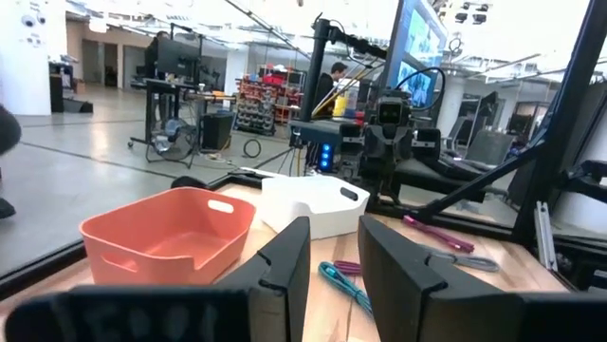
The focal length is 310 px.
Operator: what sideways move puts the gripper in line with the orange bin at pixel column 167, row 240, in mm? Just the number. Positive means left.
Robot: 208
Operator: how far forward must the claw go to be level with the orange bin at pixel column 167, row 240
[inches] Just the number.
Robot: 11.0
